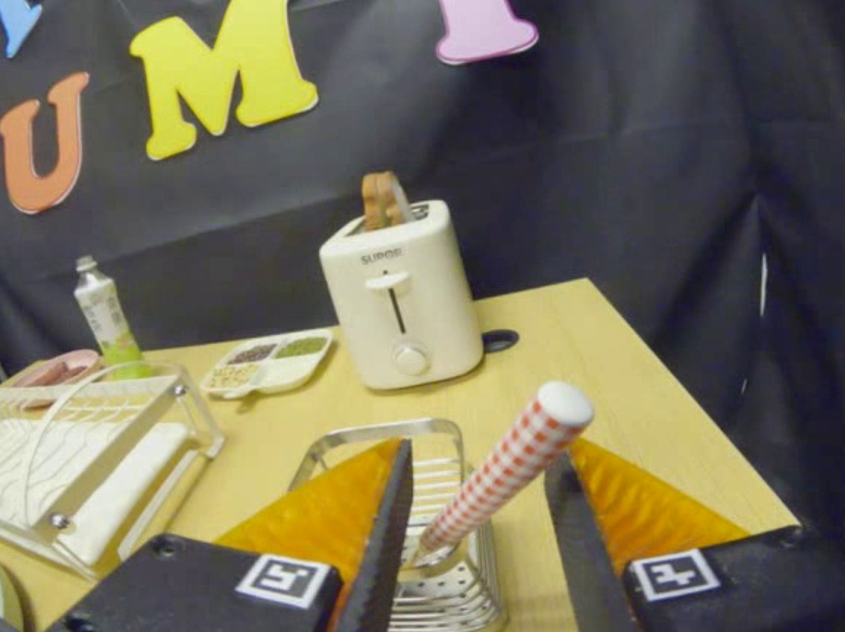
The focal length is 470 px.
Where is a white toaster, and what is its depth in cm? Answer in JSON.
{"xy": [391, 265], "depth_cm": 37.4}
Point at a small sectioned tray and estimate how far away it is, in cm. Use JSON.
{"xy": [268, 365], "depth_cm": 48.7}
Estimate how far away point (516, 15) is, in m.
0.620
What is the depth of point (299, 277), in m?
0.704
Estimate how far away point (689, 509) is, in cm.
8.9
